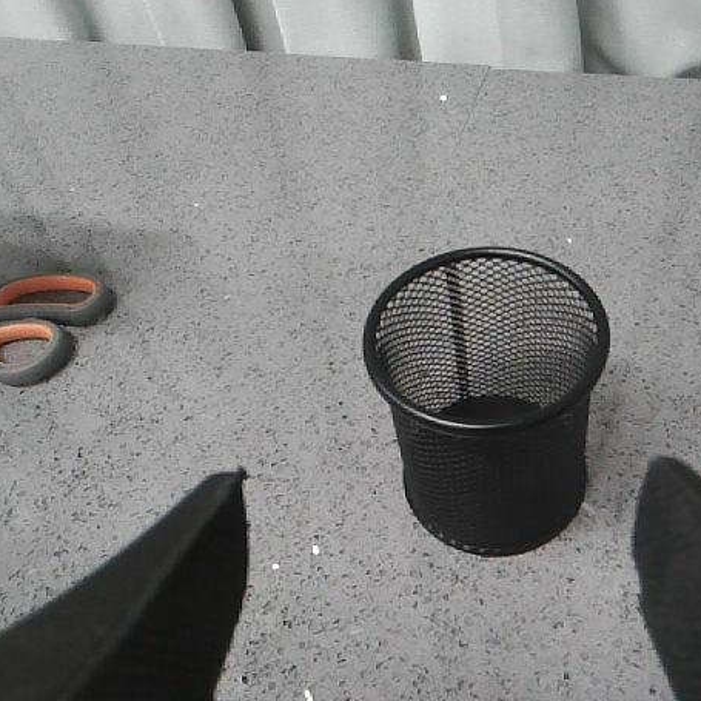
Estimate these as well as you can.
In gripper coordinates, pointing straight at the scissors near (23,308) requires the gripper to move down.
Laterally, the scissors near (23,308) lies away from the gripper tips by 23.1 cm left.
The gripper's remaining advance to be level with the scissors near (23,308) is 30.3 cm.
